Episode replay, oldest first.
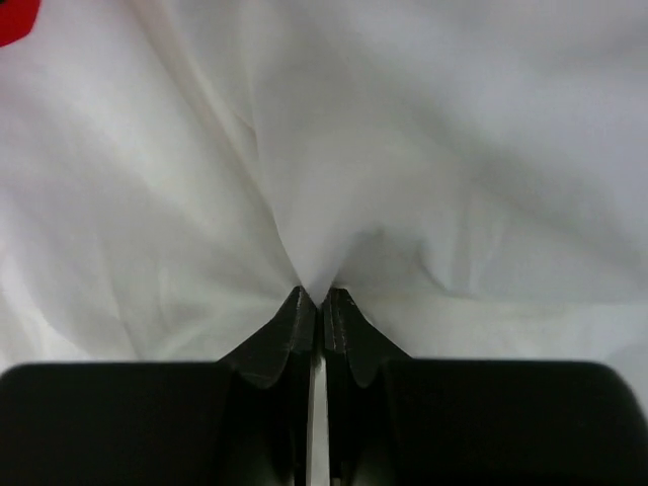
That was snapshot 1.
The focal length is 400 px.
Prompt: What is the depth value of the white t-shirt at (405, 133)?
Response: approx. 5.3 inches

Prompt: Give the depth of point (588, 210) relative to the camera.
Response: approx. 5.3 inches

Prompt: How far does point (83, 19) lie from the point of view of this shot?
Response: approx. 5.2 inches

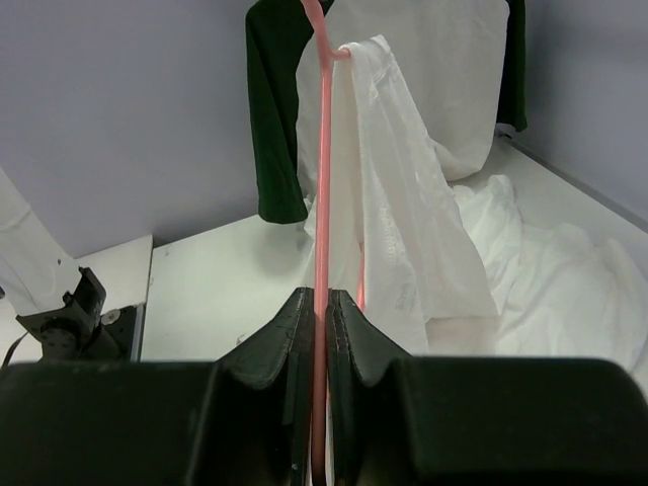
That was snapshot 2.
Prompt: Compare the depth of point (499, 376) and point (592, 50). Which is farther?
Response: point (592, 50)

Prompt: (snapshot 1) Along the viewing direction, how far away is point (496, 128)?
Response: approx. 5.2 inches

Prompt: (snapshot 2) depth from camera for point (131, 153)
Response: approx. 26.2 inches

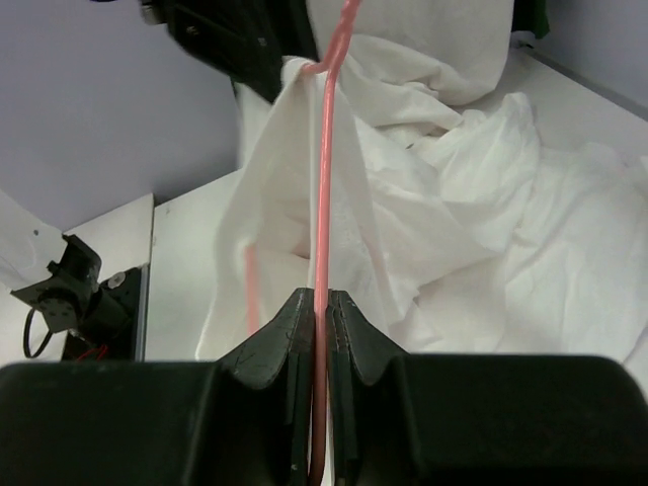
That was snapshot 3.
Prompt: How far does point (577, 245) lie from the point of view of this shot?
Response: approx. 16.3 inches

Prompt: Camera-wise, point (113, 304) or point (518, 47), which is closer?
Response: point (113, 304)

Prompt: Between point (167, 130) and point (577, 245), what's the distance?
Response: approx. 24.3 inches

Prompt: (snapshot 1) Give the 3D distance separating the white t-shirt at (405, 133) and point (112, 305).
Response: approx. 5.0 inches

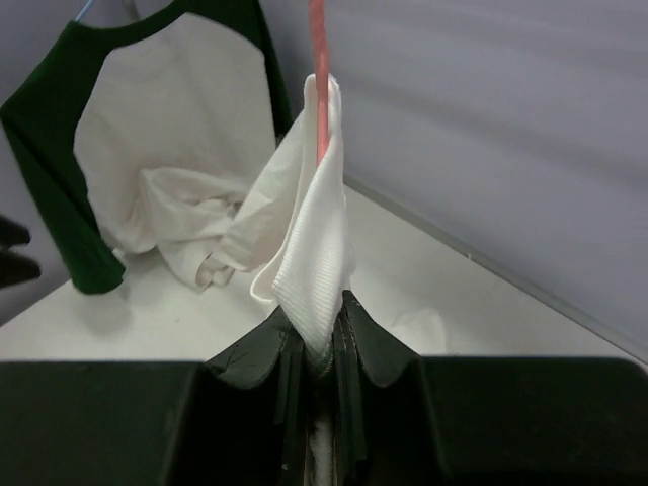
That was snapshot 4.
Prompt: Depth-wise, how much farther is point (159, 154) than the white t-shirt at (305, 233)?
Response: approx. 20.7 inches

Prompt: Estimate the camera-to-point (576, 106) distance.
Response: approx. 17.6 inches

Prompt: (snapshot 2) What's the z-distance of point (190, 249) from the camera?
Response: approx. 28.2 inches

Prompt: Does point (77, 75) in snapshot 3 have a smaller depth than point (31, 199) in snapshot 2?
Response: yes

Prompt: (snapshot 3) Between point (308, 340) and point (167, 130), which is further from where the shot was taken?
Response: point (167, 130)

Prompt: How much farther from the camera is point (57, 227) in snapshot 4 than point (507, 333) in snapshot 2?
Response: 2.7 inches

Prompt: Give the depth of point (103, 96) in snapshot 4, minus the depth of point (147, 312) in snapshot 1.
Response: 14.4 inches

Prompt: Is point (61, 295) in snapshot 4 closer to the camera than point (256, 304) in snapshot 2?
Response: no

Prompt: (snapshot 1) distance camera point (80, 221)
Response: approx. 5.8 inches

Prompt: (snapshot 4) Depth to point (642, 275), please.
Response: approx. 20.2 inches

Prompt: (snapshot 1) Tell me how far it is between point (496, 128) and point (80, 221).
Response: approx. 6.0 inches

